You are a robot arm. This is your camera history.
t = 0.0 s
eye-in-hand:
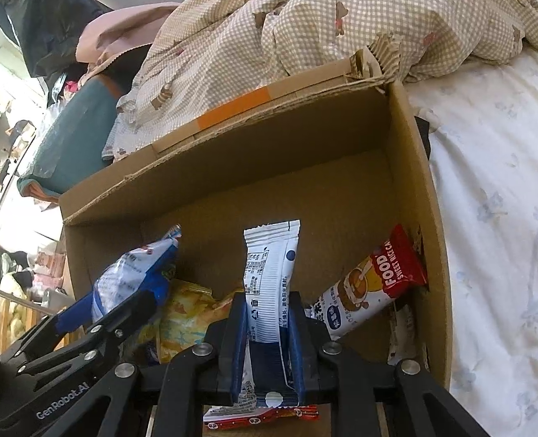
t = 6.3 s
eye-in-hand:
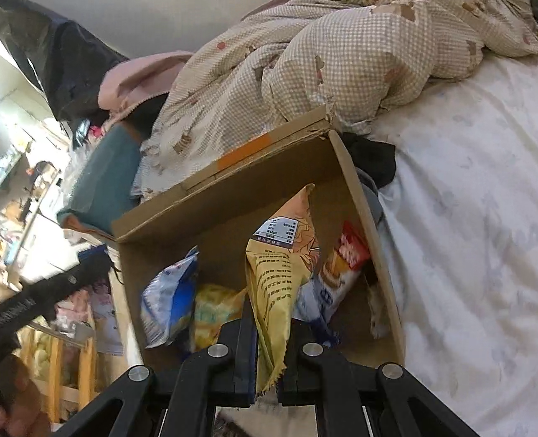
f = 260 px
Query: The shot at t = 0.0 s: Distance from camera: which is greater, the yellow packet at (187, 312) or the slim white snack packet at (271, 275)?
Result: The yellow packet
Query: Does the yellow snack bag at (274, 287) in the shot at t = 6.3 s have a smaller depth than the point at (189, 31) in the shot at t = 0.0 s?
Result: Yes
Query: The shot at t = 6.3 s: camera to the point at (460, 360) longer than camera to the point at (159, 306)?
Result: No
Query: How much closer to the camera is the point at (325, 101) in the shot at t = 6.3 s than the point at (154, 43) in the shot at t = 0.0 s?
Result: 13.5 cm
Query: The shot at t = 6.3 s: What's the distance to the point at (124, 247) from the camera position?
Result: 29.2 cm
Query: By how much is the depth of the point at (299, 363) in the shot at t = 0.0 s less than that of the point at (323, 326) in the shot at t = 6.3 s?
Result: 15.4 cm
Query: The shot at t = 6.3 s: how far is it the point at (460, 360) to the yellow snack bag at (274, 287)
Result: 20.9 cm
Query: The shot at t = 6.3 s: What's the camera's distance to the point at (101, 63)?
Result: 75.5 cm
